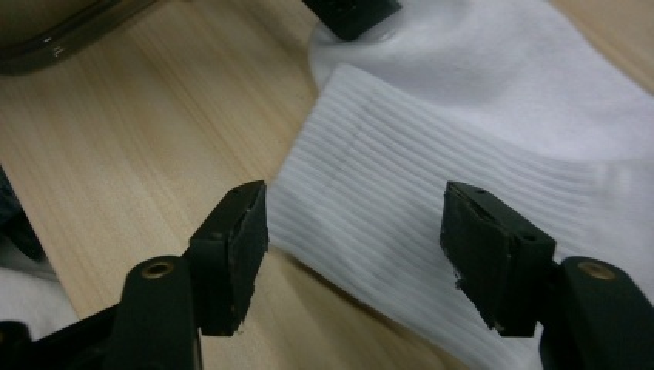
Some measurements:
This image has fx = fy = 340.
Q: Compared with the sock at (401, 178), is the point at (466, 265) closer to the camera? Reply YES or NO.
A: YES
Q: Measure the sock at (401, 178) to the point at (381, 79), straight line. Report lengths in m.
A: 0.044 m
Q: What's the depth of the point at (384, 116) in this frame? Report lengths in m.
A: 0.136 m
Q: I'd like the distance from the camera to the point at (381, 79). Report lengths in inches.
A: 5.6 in
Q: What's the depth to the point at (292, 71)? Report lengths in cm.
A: 14.5 cm
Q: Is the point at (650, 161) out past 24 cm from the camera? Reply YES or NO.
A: NO
